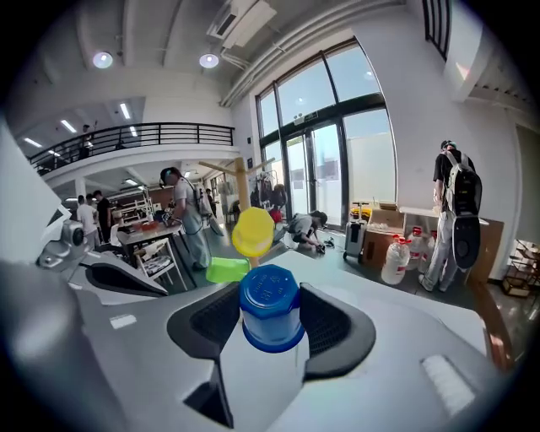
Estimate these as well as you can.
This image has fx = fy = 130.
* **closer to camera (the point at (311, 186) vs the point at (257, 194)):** the point at (311, 186)
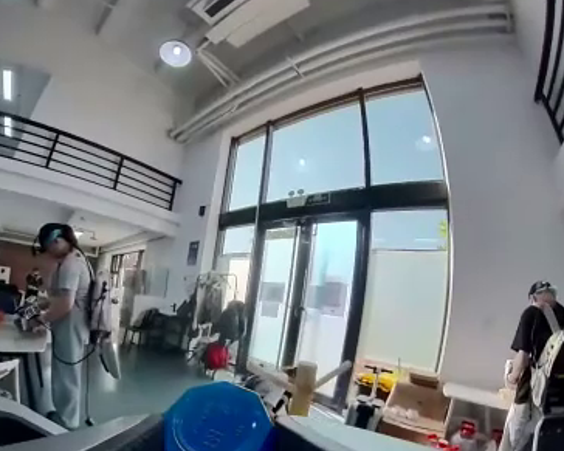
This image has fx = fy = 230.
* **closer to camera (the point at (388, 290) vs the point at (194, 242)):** the point at (388, 290)
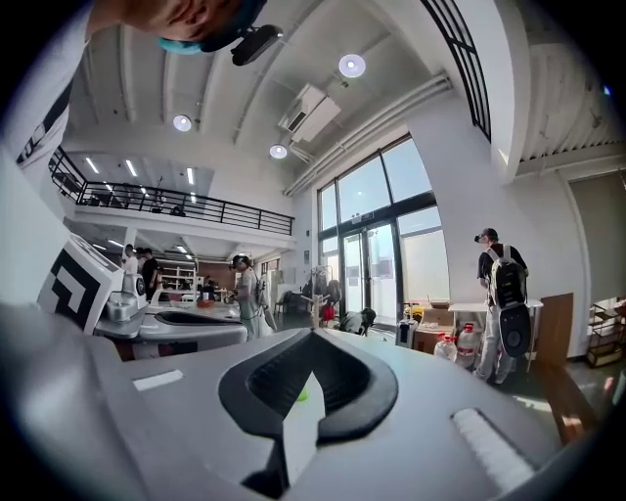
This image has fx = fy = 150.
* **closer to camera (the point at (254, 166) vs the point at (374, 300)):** the point at (374, 300)
